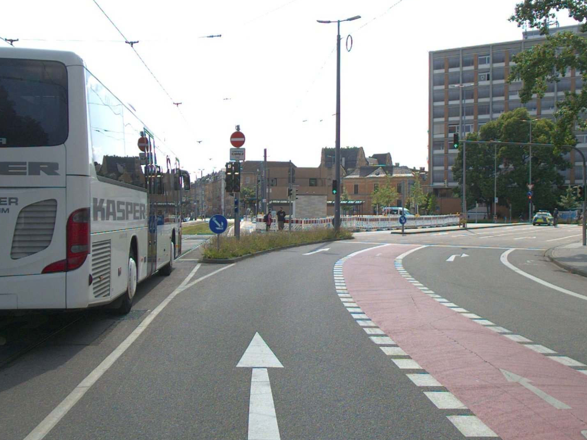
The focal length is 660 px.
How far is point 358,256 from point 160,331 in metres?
16.6

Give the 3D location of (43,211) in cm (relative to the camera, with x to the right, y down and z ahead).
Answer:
(-264, -9, 696)

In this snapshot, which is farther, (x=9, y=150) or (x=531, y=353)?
(x=531, y=353)

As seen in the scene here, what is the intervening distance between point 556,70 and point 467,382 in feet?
95.0

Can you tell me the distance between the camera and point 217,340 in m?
8.10

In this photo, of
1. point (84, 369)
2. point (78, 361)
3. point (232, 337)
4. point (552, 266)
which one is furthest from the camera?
point (552, 266)

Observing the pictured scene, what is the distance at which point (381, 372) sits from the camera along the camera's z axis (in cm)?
654

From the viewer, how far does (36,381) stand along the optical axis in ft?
19.8

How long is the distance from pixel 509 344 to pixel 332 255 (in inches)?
638

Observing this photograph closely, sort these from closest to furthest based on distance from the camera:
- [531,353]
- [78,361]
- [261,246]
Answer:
[78,361], [531,353], [261,246]

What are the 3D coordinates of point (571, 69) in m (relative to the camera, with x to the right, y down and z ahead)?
(13.46, -6.94, 32.26)

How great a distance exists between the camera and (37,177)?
6.91 metres

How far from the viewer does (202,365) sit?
6755 mm

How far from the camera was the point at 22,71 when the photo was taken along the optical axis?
7.00 metres

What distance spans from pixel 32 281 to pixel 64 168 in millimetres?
1177

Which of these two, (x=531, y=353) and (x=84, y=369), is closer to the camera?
(x=84, y=369)

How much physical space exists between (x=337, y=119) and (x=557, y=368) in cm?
3212

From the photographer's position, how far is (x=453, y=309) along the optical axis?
11.4 metres

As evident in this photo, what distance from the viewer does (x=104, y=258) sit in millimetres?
7852

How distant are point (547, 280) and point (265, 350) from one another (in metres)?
12.3

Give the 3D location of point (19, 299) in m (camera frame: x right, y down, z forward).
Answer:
(-2.87, 0.79, 6.89)

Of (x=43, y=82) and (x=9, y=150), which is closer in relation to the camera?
(x=9, y=150)

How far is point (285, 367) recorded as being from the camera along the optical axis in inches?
266
